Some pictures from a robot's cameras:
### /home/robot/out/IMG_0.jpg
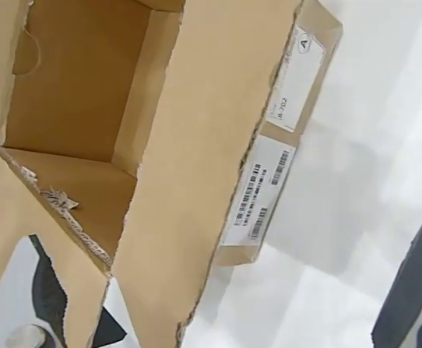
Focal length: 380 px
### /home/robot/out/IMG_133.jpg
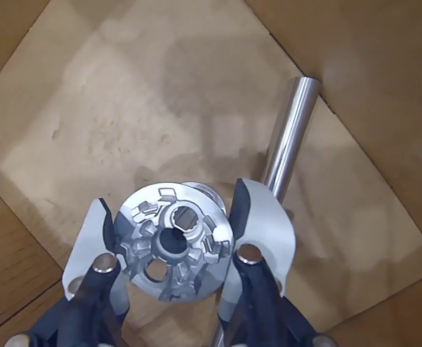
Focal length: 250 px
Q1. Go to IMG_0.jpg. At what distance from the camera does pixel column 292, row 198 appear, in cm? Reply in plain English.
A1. The depth is 35.1 cm.

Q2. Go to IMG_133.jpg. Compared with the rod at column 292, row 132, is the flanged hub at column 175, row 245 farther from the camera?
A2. no

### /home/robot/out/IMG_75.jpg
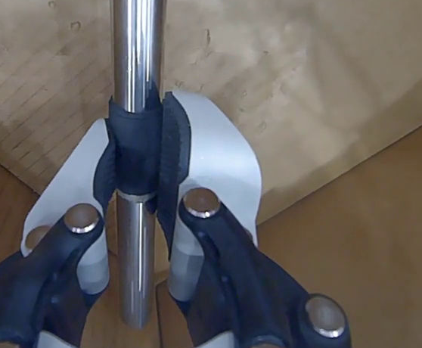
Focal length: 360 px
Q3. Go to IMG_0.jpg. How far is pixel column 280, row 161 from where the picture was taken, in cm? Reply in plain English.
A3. About 33.8 cm from the camera.

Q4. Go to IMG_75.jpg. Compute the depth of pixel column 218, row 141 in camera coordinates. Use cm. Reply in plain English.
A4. Close to 9.7 cm.

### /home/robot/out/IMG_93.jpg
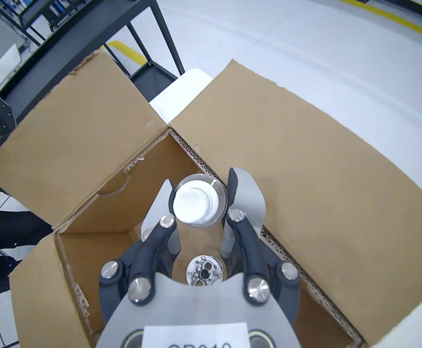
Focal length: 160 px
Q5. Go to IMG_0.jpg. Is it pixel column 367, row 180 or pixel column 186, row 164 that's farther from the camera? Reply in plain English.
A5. It would be pixel column 367, row 180.

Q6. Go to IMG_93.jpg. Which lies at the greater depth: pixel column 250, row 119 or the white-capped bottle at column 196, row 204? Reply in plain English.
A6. Looks like pixel column 250, row 119.

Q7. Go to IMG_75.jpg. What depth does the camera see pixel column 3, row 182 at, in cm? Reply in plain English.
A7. Its depth is about 17.1 cm.

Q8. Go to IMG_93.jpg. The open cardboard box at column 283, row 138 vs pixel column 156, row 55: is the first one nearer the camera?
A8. yes

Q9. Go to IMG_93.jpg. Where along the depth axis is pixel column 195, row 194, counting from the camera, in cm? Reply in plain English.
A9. 9.1 cm, roughly.

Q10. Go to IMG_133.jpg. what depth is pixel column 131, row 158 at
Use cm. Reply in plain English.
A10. Pixel column 131, row 158 sits about 16.6 cm away.

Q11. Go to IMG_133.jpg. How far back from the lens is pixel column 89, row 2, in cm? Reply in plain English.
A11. The camera is 15.1 cm from pixel column 89, row 2.

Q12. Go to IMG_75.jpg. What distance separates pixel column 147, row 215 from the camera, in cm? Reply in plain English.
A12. 12.9 cm from the camera.

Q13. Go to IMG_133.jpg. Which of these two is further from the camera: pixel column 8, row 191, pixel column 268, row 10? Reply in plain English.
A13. Pixel column 8, row 191.

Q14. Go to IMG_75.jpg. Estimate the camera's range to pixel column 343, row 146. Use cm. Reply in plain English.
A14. Estimated at 21.4 cm.

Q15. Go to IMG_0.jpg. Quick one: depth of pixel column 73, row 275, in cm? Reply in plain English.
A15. It's about 28.7 cm away.

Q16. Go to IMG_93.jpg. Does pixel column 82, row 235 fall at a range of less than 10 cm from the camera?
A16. no

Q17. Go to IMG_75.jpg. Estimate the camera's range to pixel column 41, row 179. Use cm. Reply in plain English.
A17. 18.5 cm from the camera.

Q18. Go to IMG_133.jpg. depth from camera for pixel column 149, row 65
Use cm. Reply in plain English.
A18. Estimated at 15.5 cm.

